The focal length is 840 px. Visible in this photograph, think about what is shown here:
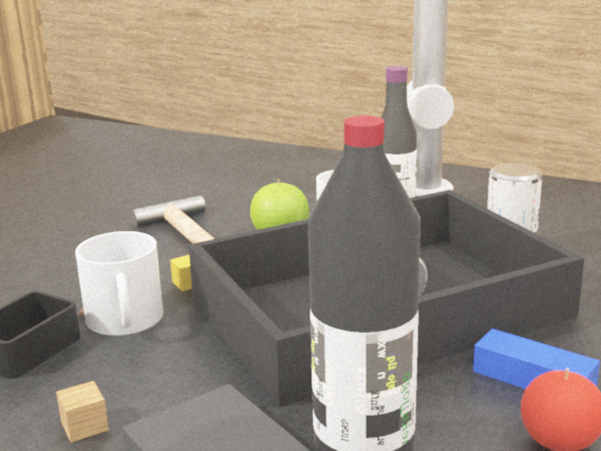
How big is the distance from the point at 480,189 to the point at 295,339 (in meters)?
0.664

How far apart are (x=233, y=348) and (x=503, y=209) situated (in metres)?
0.400

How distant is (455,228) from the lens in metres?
1.152

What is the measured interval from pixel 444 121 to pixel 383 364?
2.109 feet

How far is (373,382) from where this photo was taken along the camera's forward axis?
26.33 inches

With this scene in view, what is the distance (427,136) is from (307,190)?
24.1 cm

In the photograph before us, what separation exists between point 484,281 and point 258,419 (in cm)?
29.7

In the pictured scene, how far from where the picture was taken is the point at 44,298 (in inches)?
38.52

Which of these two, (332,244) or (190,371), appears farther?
(190,371)

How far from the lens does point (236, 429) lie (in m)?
0.749

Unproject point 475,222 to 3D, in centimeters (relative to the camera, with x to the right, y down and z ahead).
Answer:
(22.9, -0.4, 110.8)

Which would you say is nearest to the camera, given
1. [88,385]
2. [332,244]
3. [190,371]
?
[332,244]

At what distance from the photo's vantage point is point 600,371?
87.2 centimetres

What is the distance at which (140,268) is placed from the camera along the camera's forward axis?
954 millimetres

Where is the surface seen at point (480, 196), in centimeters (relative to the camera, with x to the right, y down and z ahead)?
(28.8, -4.6, 134.9)

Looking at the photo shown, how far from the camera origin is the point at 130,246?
102.5 centimetres

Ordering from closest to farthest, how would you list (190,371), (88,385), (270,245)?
1. (88,385)
2. (190,371)
3. (270,245)

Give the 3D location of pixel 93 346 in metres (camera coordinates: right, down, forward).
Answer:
(-0.233, 0.136, 0.949)

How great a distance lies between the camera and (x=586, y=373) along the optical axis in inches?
31.97

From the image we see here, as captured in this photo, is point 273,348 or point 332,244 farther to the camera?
point 273,348

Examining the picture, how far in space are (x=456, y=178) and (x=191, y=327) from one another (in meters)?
0.625

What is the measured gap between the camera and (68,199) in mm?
1389

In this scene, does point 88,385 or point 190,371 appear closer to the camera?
point 88,385
